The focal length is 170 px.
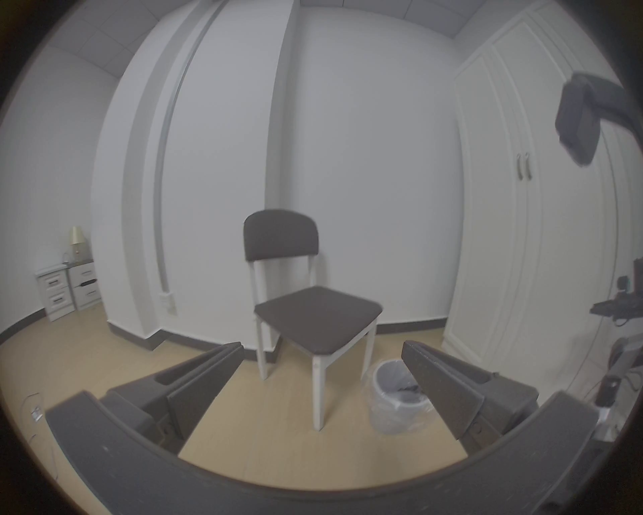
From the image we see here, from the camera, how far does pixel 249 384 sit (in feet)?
2.246

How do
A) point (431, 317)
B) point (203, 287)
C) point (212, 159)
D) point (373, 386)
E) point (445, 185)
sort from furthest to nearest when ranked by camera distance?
1. point (431, 317)
2. point (445, 185)
3. point (203, 287)
4. point (212, 159)
5. point (373, 386)

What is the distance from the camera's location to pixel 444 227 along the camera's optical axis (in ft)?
3.257

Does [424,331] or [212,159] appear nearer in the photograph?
[212,159]

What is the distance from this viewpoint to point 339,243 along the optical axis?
40.09 inches

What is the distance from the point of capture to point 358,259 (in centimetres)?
103.6

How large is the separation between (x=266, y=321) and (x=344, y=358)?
1.998ft

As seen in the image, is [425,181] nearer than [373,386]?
No

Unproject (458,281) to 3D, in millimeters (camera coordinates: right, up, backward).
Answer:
(799, -136, -833)

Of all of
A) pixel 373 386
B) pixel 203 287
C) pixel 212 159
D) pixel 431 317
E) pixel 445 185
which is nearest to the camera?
pixel 373 386

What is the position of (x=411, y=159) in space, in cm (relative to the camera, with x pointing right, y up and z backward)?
(56.0, 61.5, -91.1)

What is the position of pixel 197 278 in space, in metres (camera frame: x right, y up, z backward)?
(-0.636, -0.104, -0.771)

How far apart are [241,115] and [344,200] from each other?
0.700 m

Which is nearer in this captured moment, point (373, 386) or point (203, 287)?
point (373, 386)

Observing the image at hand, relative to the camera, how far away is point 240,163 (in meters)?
0.669

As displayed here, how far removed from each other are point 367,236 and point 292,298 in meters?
0.578

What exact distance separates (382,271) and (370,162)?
2.194 ft

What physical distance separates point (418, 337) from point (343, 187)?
3.701 ft

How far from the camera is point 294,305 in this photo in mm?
642

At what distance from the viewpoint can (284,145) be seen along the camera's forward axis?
90.3 centimetres

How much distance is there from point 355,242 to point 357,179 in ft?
1.235

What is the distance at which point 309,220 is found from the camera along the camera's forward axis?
32.19 inches

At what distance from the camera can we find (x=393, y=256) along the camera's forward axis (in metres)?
1.033
